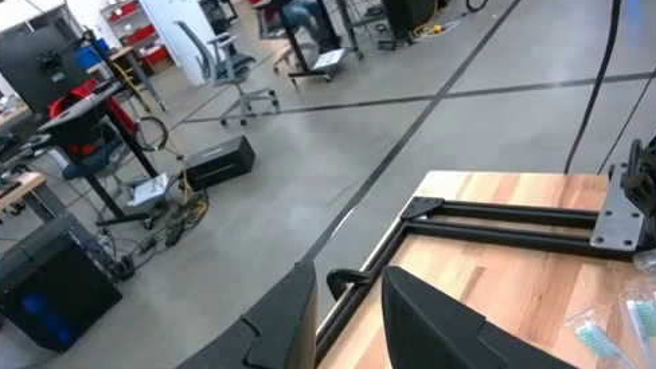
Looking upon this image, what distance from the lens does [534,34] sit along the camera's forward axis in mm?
3543

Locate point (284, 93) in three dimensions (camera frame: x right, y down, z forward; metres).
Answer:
(-0.481, -0.989, 4.782)

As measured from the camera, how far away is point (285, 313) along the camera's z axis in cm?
7.7

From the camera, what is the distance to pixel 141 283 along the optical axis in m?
2.70

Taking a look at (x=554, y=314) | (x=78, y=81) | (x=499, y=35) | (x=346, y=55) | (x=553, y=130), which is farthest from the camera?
(x=346, y=55)

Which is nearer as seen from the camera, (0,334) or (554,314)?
(554,314)

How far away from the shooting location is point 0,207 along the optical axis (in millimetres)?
2271

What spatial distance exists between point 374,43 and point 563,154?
124.76 inches

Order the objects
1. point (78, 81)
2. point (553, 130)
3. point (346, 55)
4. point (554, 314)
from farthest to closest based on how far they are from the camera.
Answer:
1. point (346, 55)
2. point (78, 81)
3. point (553, 130)
4. point (554, 314)

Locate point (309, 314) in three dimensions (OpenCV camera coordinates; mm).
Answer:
(-4, 25, 83)

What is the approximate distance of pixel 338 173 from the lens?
2891mm

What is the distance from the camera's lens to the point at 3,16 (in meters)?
4.73

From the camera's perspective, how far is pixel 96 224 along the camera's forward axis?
3.32m

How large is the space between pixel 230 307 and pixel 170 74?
4924 mm

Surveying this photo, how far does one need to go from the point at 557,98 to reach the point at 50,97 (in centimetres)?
317.9

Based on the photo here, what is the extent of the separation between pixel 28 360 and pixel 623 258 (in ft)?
9.88

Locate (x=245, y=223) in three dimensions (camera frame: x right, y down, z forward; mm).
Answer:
(-544, 258, 2828)

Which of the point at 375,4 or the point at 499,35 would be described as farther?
the point at 375,4

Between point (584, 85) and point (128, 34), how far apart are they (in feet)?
16.80

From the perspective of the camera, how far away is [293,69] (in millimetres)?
4928

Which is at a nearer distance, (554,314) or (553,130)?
(554,314)

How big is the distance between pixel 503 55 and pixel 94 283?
129.63 inches

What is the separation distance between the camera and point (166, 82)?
616.8 centimetres
